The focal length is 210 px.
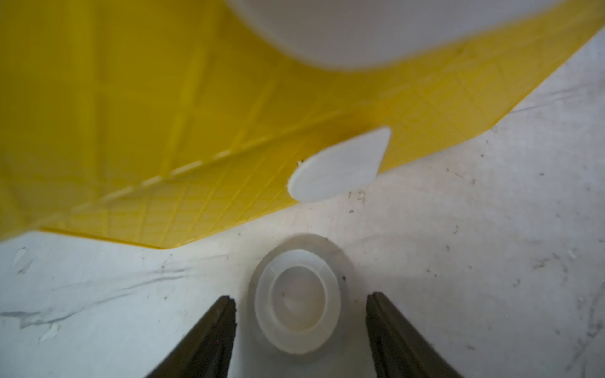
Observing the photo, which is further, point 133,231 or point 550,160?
point 550,160

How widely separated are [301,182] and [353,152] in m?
0.020

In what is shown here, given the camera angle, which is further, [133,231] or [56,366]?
[56,366]

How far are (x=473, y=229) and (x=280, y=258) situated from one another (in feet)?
0.322

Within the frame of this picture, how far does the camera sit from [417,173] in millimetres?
120

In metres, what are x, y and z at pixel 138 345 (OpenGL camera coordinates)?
(-0.079, -0.074, -0.104)

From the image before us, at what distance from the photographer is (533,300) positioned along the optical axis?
93mm

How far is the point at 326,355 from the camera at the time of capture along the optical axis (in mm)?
94

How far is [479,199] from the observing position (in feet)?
0.363

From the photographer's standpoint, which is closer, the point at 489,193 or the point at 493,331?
the point at 493,331

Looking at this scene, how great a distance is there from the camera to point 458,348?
0.090m

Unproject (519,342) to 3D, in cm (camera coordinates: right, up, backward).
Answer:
(9.2, -6.1, -8.8)

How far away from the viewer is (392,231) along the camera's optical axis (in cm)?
11.0

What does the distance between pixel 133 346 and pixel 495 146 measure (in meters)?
0.215

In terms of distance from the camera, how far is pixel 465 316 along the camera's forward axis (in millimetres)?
93

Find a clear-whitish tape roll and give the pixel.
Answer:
[295, 284]

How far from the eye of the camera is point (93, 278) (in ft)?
0.392
